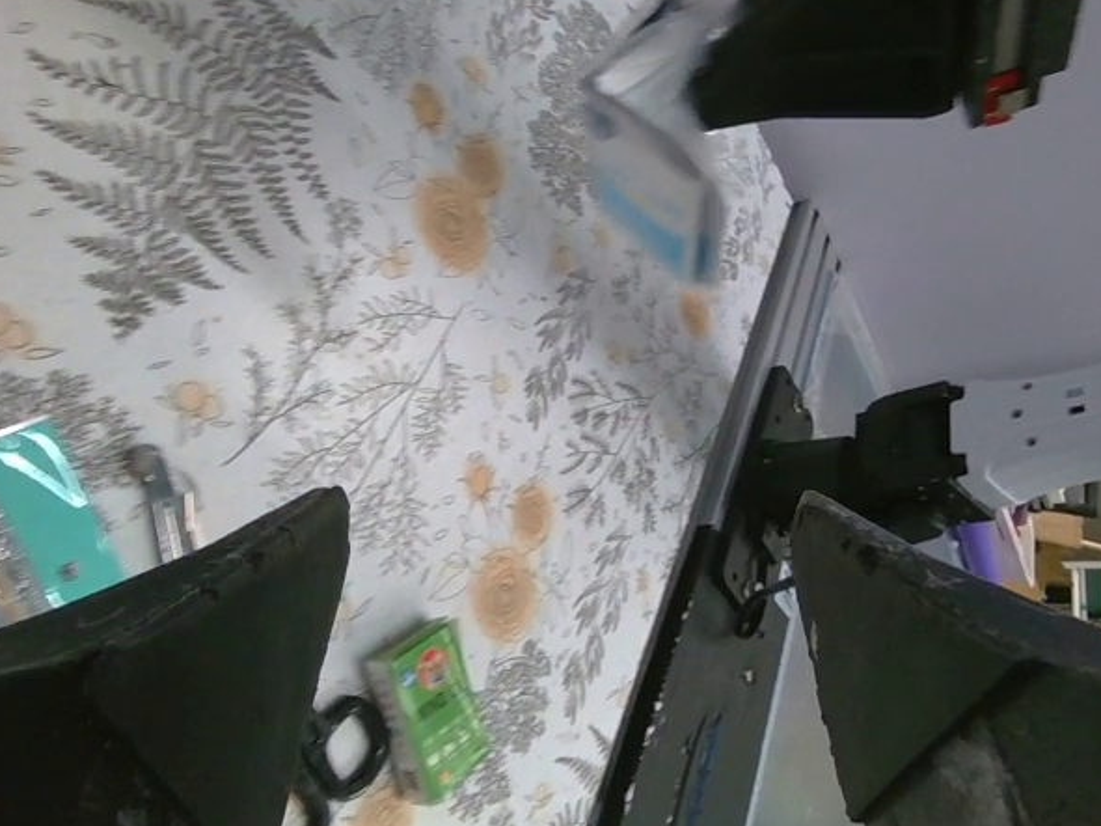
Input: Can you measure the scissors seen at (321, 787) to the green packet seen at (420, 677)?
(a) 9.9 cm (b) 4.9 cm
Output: (b)
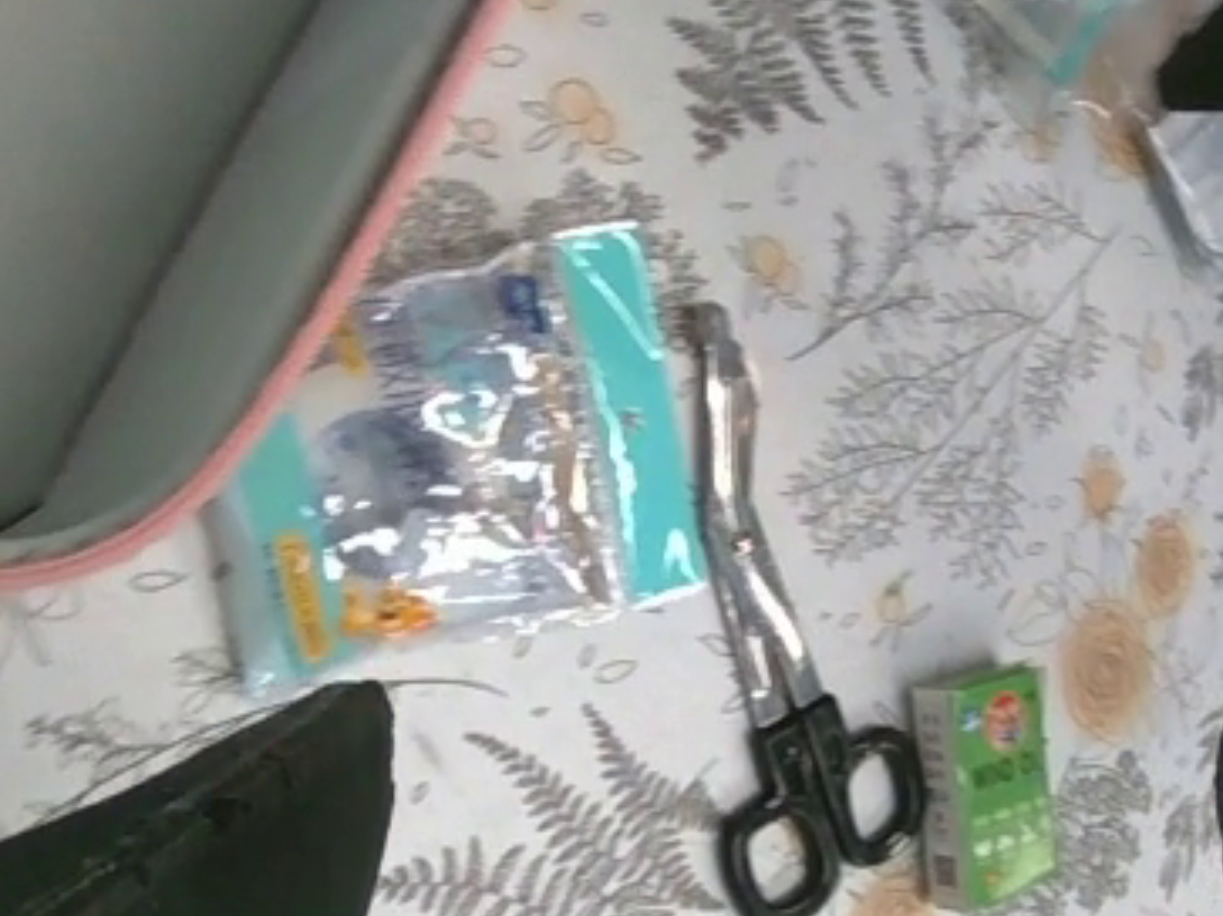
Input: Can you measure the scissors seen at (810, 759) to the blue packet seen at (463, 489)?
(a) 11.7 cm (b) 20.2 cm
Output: (a)
